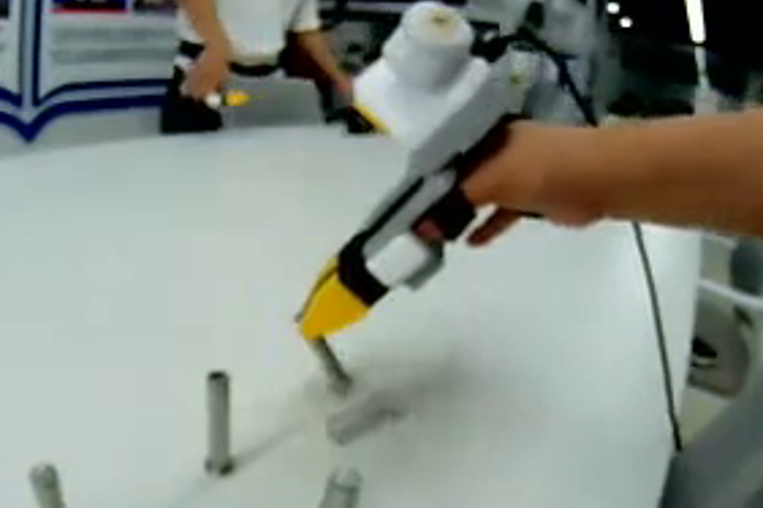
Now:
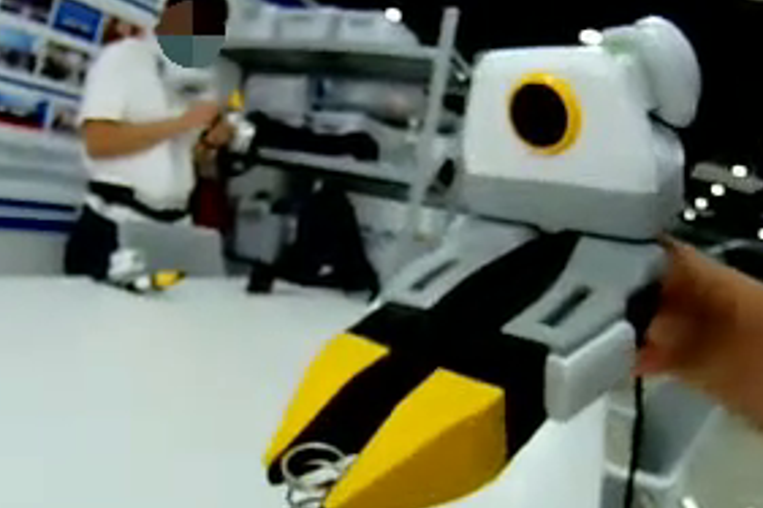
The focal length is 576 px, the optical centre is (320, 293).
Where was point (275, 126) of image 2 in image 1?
out of view
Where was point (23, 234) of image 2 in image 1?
[118, 113]
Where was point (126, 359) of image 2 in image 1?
[236, 190]
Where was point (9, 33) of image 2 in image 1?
out of view
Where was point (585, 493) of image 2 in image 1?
[680, 293]
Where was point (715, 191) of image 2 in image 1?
out of view
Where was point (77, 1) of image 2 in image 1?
out of view
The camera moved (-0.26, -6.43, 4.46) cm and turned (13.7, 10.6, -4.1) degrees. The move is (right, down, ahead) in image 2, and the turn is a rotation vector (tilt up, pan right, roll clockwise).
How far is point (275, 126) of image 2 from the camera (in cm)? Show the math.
Same point in image 1: out of view, so can't triangulate
Depth ≈ 258.4 cm
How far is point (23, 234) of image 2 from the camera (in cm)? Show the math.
Same point in image 1: (118, 113)
Lens distortion: too large to triangulate
Depth ≈ 237.0 cm
